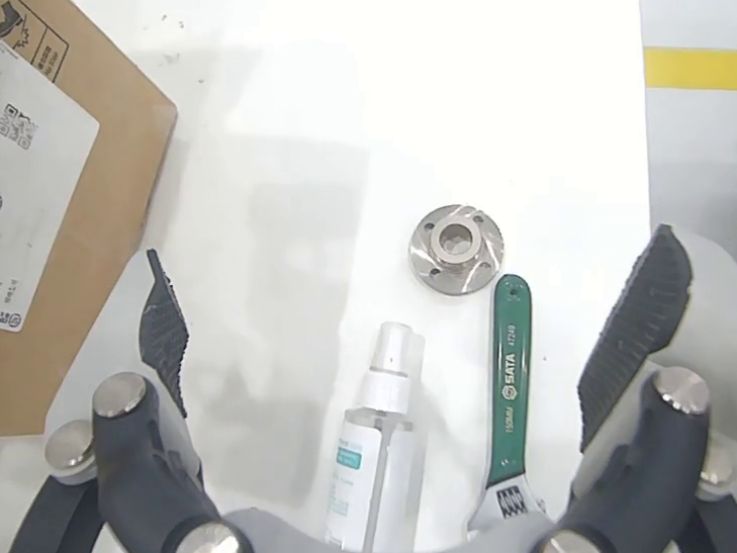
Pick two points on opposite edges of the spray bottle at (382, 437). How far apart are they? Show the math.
Real size ≈ 4.4 cm
Endpoints: (340, 432), (420, 442)
Apparent size = sqrt((420 - 340)^2 + (442 - 432)^2) = 81 px
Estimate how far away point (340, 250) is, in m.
0.319
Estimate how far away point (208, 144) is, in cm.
36.0
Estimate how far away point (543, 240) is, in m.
0.297
